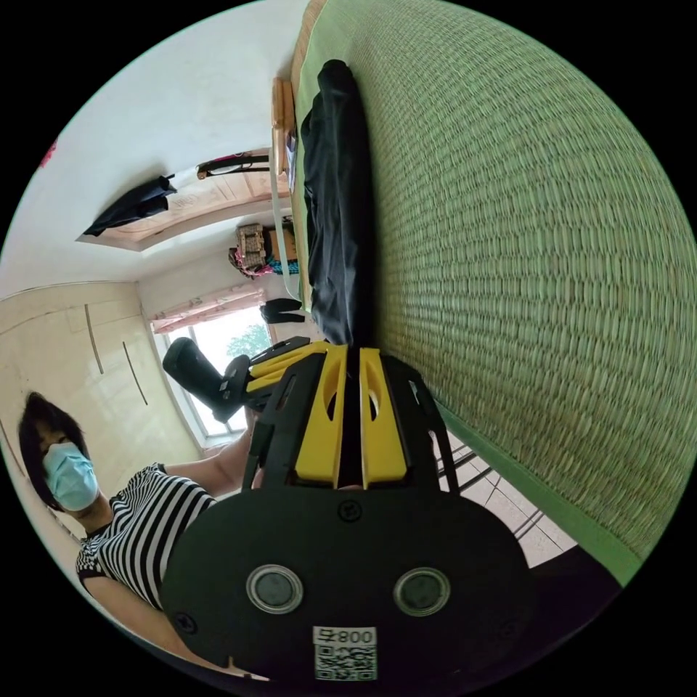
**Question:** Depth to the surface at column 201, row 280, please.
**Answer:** 2.78 m

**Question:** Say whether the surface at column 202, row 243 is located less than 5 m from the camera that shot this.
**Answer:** yes

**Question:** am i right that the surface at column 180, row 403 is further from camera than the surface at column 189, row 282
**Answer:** yes

